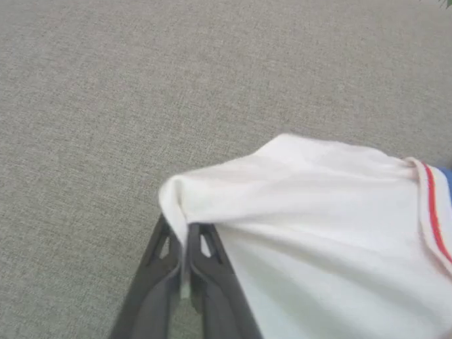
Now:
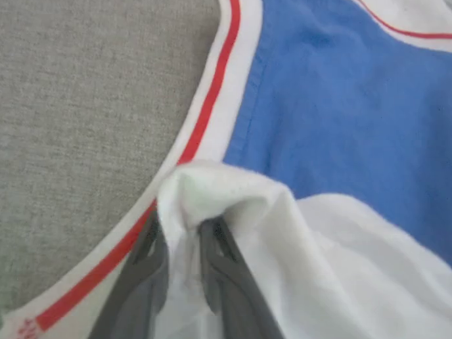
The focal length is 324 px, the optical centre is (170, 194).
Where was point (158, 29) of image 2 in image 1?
[340, 34]
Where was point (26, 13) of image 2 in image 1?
[275, 22]
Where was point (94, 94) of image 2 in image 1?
[309, 55]
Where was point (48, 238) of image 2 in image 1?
[292, 100]
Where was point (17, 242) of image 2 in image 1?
[280, 99]
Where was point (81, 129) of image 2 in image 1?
[304, 66]
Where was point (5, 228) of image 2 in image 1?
[275, 93]
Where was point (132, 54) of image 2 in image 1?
[327, 42]
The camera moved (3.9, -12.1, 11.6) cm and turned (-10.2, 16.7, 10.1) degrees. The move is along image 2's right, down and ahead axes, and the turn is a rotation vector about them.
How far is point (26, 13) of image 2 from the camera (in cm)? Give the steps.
Match in image 1: (275, 22)
Lens distortion: small
Corrected for the turn = (275, 22) rotated by (10.2, -16.7, -10.1) degrees = (145, -61)
Shift in x = 145 - 26 = 119 px
Pixels from centre = 145 - 170 = -25 px
Depth = (focal length * move right - pixels from centre * move ahead) / shift = (324 * 3.9 - (-25) * 11.6) / 119 = (1263.6 - (-290)) / 119 = 1553.6 / 119 = 13.1 cm
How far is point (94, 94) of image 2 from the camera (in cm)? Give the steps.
Match in image 1: (309, 55)
Lens distortion: small
Corrected for the turn = (309, 55) rotated by (10.2, -16.7, -10.1) degrees = (184, -22)
Shift in y = -22 - 94 = -116 px
Pixels from centre = -22 - 194 = -216 px
Depth = (focal length * move down - pixels from centre * move ahead) / shift = (324 * (-12.1) - (-216) * 11.6) / (-116) = (-3920.4 - (-2505.6)) / (-116) = -1414.8 / (-116) = 12.2 cm
